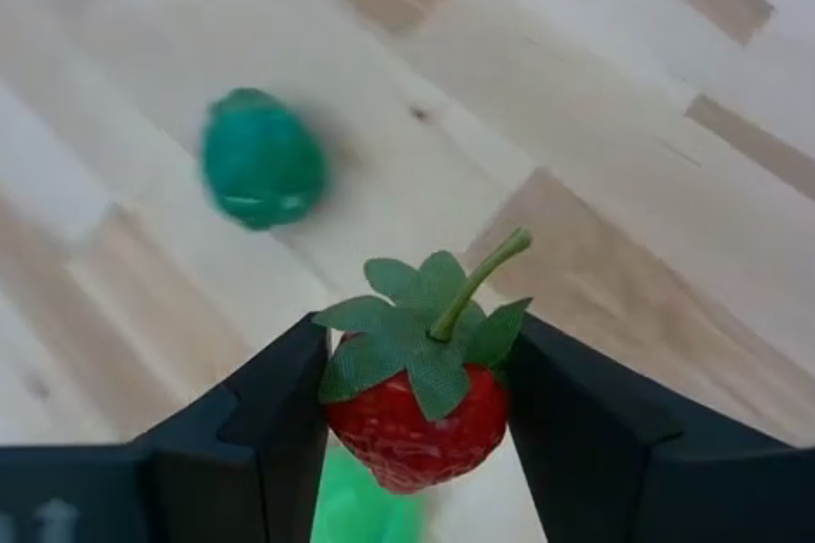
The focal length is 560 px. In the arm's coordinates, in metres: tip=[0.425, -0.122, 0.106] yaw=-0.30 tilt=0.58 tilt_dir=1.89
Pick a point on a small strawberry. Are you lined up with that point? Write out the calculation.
Small strawberry: pixel (414, 396)
Spot straight below the gripper: (412, 335)
Offset right in the image: about 0.006 m
Offset up in the image: about -0.007 m
Image right, in the arm's axes = (cos(yaw), sin(yaw)) = (cos(-0.30), sin(-0.30)) = (0.955, -0.296)
Image up, in the arm's axes = (-sin(yaw), cos(yaw)) = (0.296, 0.955)
Move = offset right * image right + offset up * image up = 0.006 * (0.955, -0.296) + (-0.007) * (0.296, 0.955) = (0.004, -0.008) m
New position = tip + move = (0.425, -0.122) + (0.004, -0.008) = (0.429, -0.130) m
Distance to move = sqrt(0.004^2 + (-0.008)^2) = 0.009 m
Lined up (within 0.02 m)? 0.009 < 0.02, so yes
